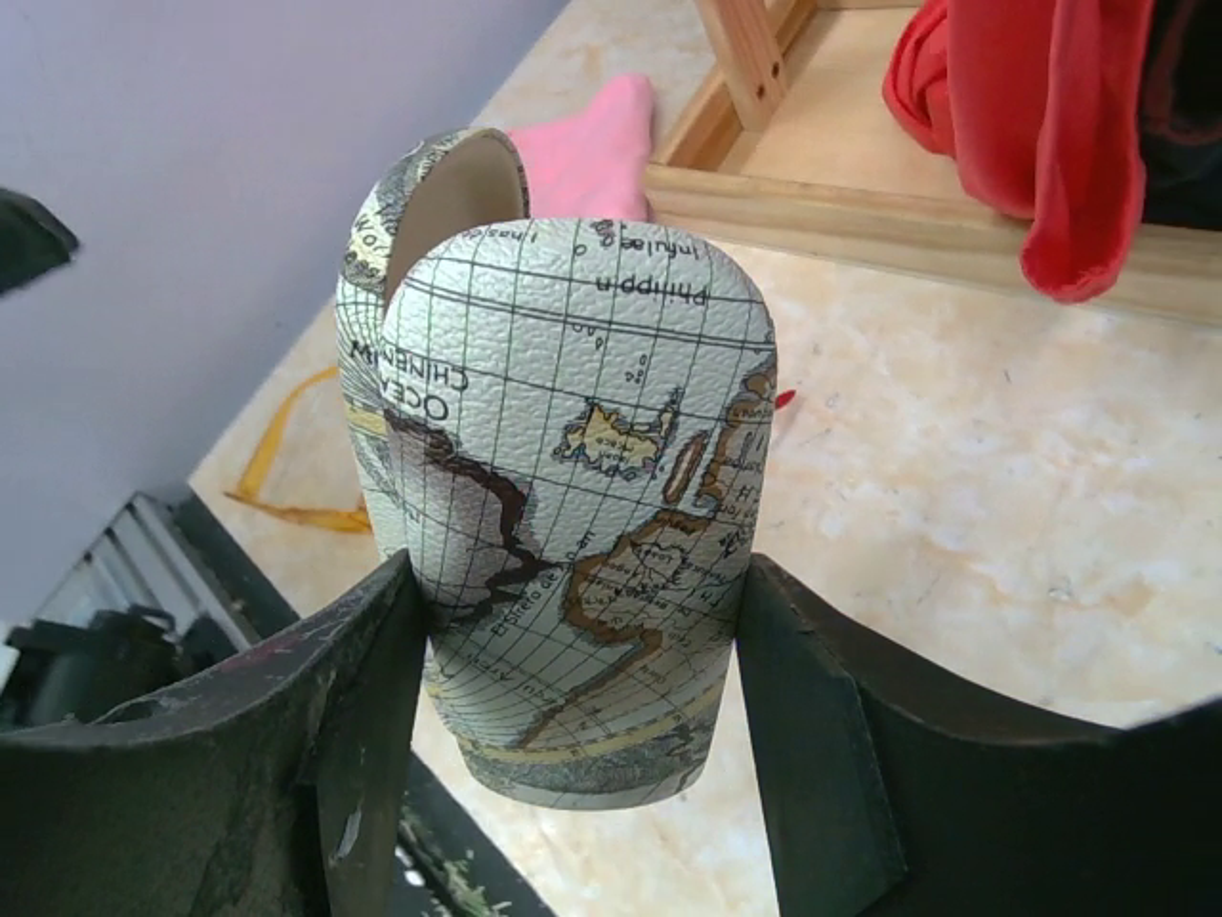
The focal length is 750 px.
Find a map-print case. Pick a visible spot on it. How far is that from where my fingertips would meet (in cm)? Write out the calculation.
Where the fingertips would meet: at (592, 566), depth: about 14.9 cm
Map-print case: at (571, 478), depth: about 11.0 cm
Forward = object depth - fingertip depth = 11.0 - 14.9 = -3.9 cm
Right of the fingertips: about -0.2 cm
Down from the fingertips: about -1.8 cm
Distance = sqrt(forward^2 + right^2 + down^2) = sqrt((-3.9)^2 + (-0.2)^2 + (-1.8)^2) = 4.3 cm
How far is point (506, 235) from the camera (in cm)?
9.8
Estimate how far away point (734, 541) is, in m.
0.122
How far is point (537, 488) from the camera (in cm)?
11.1
